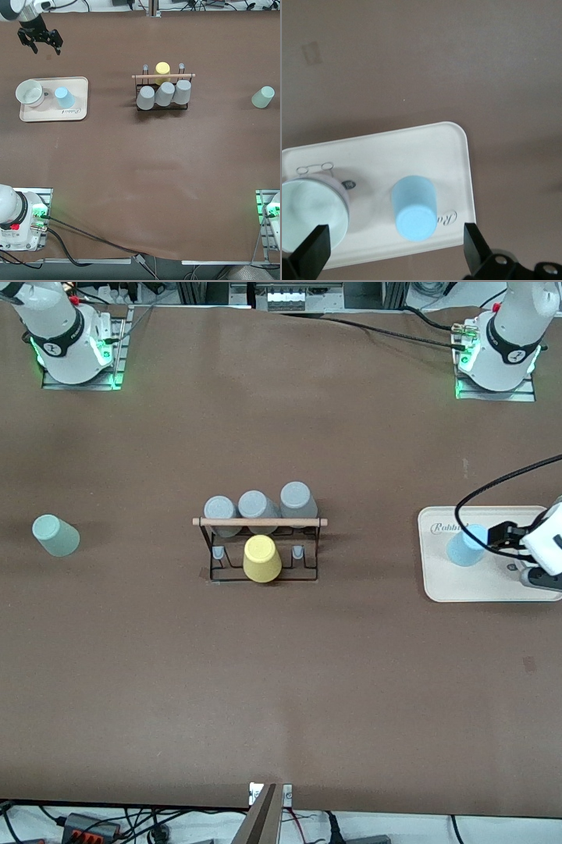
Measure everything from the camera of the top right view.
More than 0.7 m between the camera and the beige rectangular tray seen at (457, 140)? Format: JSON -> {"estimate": false}
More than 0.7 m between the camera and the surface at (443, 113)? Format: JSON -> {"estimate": false}
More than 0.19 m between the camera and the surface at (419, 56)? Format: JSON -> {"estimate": true}
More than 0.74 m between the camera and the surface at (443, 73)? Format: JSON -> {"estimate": false}
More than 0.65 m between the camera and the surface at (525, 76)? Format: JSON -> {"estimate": false}
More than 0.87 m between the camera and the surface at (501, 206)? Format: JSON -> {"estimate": false}
